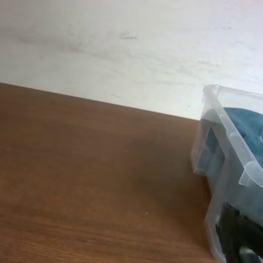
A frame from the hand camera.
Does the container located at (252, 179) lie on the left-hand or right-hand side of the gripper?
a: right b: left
a
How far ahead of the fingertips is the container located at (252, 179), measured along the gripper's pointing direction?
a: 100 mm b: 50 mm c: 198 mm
a
